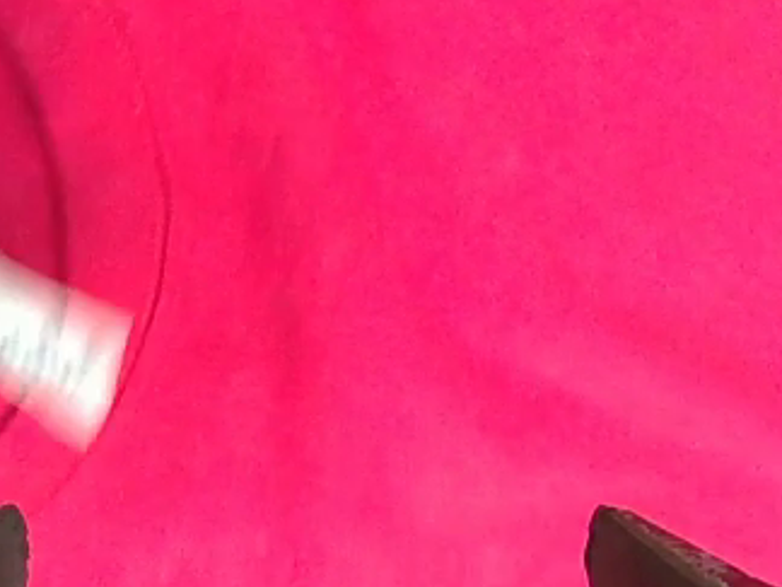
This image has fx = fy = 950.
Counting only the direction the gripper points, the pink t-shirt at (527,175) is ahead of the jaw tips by 10 centimeters.
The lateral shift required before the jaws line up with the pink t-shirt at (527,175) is 5 centimeters right.
